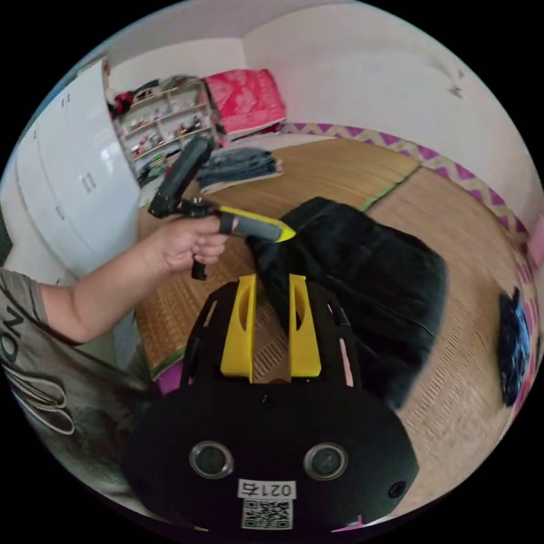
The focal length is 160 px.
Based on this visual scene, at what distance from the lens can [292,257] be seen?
510mm

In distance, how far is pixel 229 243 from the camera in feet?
2.037

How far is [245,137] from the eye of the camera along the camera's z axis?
2397 mm

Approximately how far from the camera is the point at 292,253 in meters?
0.521

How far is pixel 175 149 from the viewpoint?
222.5 centimetres

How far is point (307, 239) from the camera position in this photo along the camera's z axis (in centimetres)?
54.5

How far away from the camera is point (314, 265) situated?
48.3cm

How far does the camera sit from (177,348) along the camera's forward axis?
40.3 cm

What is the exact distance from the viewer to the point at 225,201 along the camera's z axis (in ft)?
2.808
